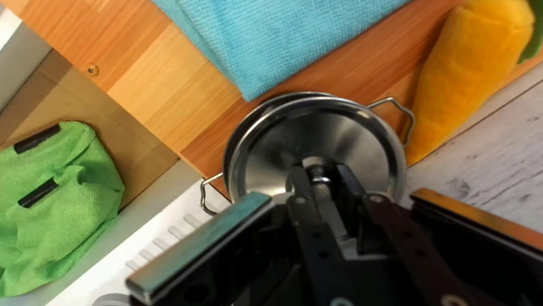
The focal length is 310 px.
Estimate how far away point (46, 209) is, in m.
0.320
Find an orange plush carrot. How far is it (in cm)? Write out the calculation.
Location: (470, 63)
Endpoints: (436, 41), (489, 96)
Size in pixels = √((489 − 436)² + (96 − 41)²) = 76 px
True size ≈ 4.4 cm
Depth = focal length × true size ÷ size in pixels = 310 × 4.4 ÷ 76 = 17.9 cm
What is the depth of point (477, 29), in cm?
16.4
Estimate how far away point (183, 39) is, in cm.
19.3
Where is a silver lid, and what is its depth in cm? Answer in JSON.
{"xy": [275, 140], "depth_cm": 18.4}
